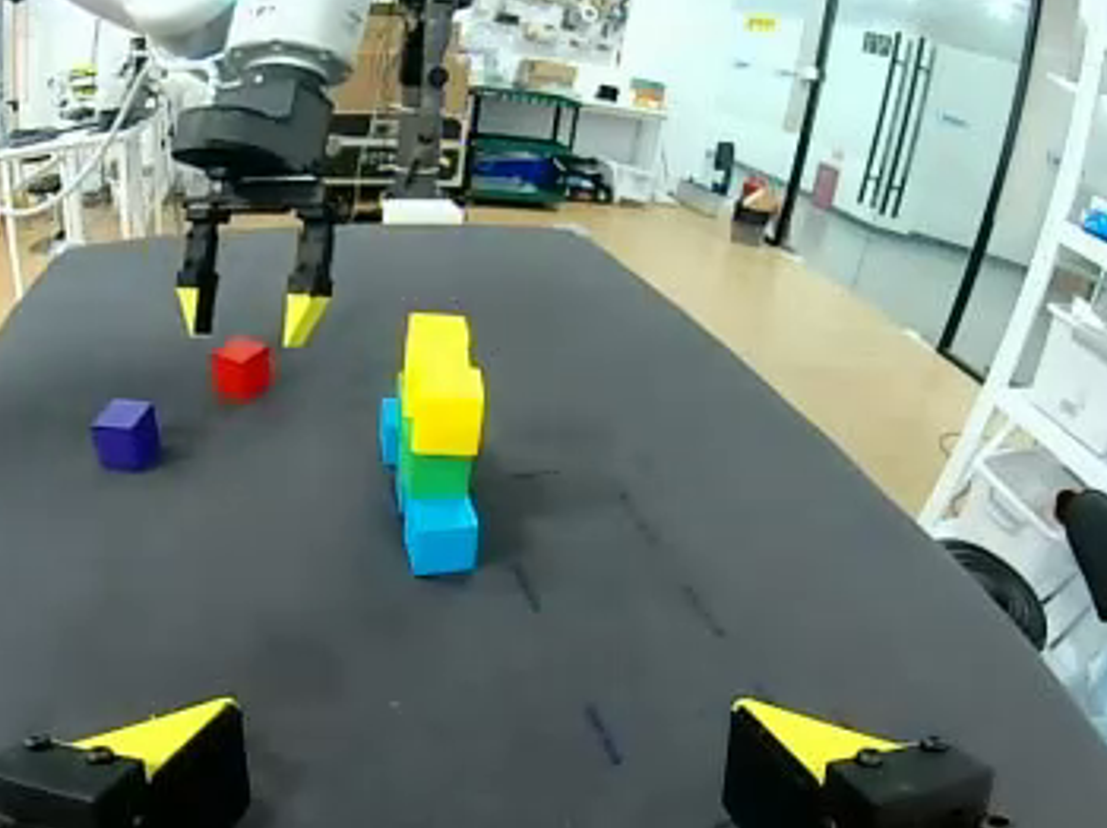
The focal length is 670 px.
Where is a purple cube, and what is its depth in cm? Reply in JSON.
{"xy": [128, 428], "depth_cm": 33.7}
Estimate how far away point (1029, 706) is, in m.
0.276
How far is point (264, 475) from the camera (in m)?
0.366
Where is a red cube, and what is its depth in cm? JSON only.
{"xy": [241, 365], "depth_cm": 41.3}
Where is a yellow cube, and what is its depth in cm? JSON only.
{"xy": [444, 396], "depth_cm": 28.9}
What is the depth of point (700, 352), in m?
0.581
